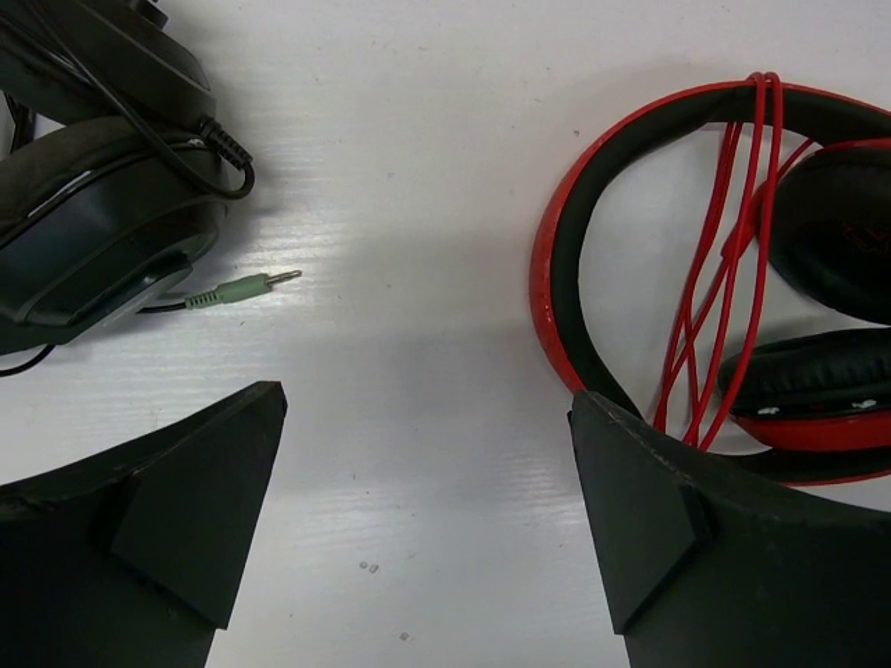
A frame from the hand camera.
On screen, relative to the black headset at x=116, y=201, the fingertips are lower.
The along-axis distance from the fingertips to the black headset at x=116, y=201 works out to 5 cm.
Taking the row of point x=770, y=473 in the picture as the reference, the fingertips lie above it.
